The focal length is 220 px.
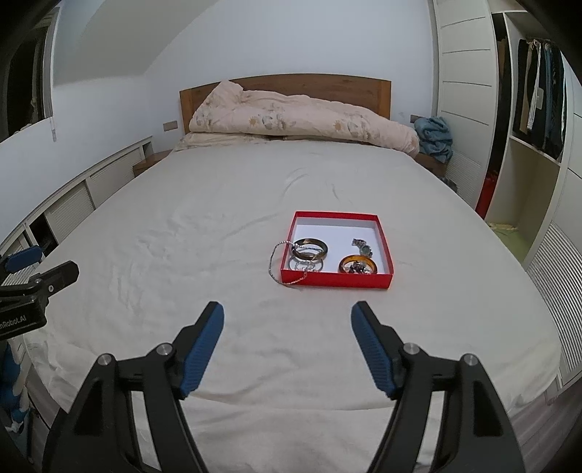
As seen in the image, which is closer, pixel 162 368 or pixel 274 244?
pixel 162 368

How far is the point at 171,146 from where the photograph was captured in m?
1.90

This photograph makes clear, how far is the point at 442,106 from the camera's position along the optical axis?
4.360ft

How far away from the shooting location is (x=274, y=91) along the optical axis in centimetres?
152.6

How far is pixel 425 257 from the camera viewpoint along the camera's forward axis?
0.45 m

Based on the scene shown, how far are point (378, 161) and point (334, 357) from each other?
3.432 ft

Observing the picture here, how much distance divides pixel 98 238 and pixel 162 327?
0.53 m

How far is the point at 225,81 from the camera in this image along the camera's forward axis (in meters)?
1.45

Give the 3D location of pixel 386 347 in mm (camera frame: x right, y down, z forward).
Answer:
(39, 40, 76)

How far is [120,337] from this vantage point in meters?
0.30

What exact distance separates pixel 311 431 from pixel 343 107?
5.904 ft

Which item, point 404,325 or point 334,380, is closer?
point 334,380

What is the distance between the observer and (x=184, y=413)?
0.705 feet

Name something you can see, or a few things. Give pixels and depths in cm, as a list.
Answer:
- bed sheet (218, 226): 58.0 cm

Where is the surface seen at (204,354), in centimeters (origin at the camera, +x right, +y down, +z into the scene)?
(-3.6, 4.7, 8.4)

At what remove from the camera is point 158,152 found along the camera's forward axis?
6.206ft

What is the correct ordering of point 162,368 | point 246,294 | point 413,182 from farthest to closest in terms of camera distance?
point 413,182 > point 246,294 > point 162,368

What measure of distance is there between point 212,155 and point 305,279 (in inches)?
44.83
